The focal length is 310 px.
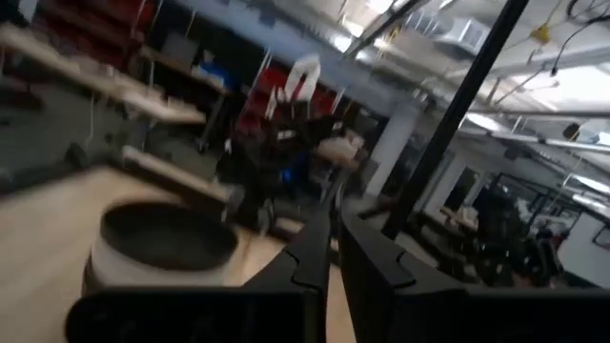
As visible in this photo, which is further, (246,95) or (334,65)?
(334,65)

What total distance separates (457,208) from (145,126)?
4716mm

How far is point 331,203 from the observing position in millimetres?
2758

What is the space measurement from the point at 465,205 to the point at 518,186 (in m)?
0.882

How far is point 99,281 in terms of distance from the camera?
0.293 metres

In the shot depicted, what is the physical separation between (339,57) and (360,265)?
495.0cm

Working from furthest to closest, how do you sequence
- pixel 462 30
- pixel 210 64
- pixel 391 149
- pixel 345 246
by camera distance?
pixel 391 149 > pixel 210 64 > pixel 462 30 > pixel 345 246

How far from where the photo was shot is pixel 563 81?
3514 mm

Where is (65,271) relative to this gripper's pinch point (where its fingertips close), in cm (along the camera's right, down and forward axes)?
(-32.9, 10.8, 29.3)

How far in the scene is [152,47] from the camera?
165.56 inches

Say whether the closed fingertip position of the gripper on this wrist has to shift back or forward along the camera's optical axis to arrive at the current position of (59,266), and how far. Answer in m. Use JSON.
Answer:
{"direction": "forward", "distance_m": 0.297}

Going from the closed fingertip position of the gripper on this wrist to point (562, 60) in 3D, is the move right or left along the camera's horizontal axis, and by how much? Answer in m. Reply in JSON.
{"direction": "right", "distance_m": 2.566}

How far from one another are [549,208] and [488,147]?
1.254 meters

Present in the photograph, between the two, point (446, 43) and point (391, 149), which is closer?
point (446, 43)

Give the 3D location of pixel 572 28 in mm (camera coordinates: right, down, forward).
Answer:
(2344, -1294, 2700)

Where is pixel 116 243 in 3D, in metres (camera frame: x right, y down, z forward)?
(-0.182, 0.066, 0.294)

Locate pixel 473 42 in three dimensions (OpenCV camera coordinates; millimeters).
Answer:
(1868, -1485, 3435)

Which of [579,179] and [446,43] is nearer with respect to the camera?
[446,43]

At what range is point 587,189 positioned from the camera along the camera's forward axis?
4.503 meters

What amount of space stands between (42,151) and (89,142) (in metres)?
0.574

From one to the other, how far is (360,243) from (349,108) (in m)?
4.925

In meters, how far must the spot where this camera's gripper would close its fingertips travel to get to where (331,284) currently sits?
0.672

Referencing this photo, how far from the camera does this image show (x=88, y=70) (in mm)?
2029

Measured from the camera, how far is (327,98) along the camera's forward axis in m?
4.757

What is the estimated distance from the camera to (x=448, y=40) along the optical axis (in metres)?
3.516

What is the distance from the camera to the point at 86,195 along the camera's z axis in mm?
588

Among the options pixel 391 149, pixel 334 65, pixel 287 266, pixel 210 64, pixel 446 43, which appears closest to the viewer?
pixel 287 266
